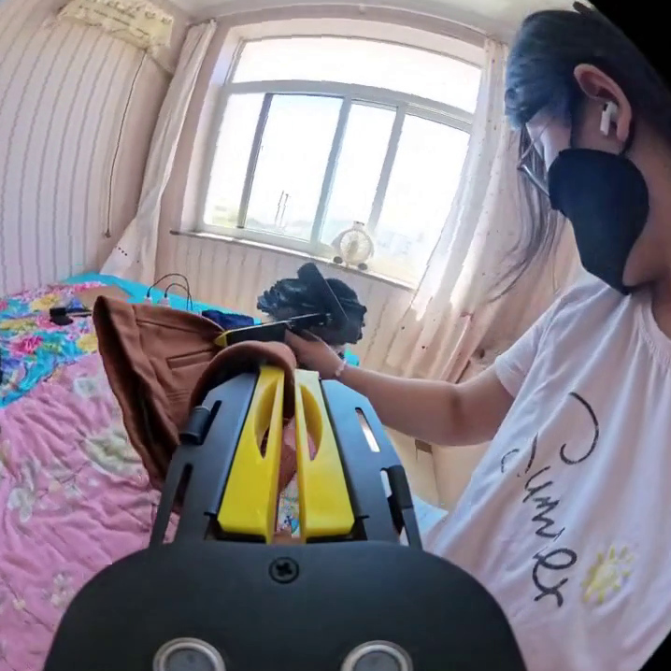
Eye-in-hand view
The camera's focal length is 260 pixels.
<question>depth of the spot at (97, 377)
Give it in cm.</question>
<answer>62.1 centimeters.</answer>
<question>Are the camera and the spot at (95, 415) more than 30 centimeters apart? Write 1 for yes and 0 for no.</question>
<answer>1</answer>
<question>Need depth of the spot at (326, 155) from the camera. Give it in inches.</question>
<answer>67.3 inches.</answer>
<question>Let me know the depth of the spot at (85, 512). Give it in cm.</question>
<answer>29.1 centimeters.</answer>
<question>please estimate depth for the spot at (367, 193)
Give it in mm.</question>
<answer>1782 millimeters.</answer>
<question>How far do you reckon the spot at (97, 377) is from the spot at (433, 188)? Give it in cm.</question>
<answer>216.1 centimeters.</answer>
